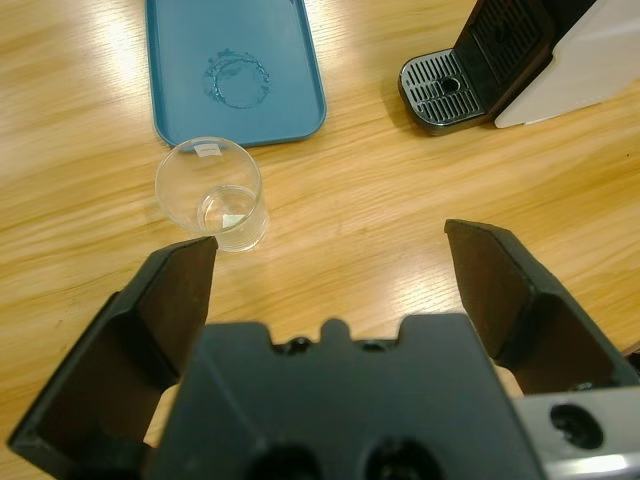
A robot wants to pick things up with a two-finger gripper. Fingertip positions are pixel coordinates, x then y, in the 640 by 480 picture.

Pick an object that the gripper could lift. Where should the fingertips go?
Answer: [[166, 227], [266, 170]]

